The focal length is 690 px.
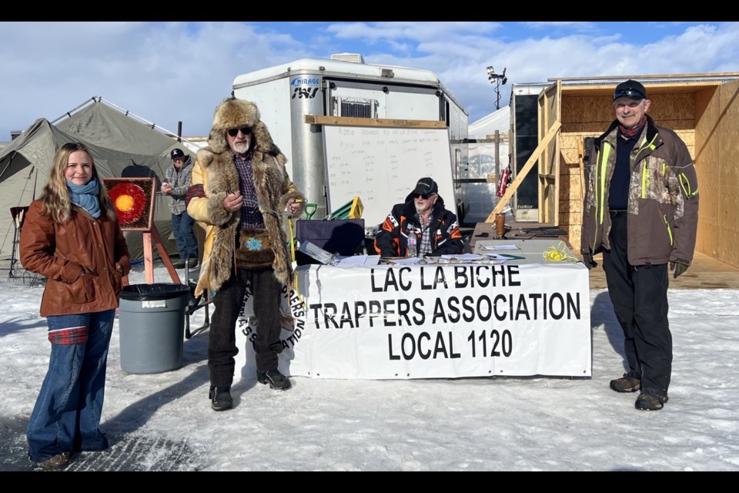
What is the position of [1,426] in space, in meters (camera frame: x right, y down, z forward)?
(-2.33, 1.14, 4.39)

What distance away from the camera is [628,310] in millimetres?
4633

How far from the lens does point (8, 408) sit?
4695mm

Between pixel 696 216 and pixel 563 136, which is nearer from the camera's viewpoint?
pixel 696 216

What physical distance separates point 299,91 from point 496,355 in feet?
18.3

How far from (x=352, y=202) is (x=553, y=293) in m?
4.98

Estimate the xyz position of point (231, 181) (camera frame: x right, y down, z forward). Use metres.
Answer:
(-0.91, -0.43, 4.55)

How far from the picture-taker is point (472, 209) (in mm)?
21922

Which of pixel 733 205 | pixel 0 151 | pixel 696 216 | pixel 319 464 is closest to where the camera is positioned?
pixel 319 464

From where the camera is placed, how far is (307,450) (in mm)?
3818

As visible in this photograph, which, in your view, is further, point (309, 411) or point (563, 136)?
point (563, 136)

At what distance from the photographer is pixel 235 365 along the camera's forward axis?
525 cm

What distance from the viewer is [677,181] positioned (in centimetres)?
436

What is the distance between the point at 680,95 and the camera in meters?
11.2

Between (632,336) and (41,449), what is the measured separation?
146 inches

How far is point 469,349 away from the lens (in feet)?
16.4

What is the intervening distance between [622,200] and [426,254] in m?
1.86

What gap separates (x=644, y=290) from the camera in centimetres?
440

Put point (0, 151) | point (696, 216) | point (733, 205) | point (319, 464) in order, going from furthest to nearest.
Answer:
1. point (0, 151)
2. point (733, 205)
3. point (696, 216)
4. point (319, 464)

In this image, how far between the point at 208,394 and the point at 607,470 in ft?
9.01

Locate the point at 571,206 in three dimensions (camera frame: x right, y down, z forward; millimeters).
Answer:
(3338, -655, 11414)

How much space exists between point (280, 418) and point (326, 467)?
84cm

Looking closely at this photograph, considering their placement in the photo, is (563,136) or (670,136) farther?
(563,136)
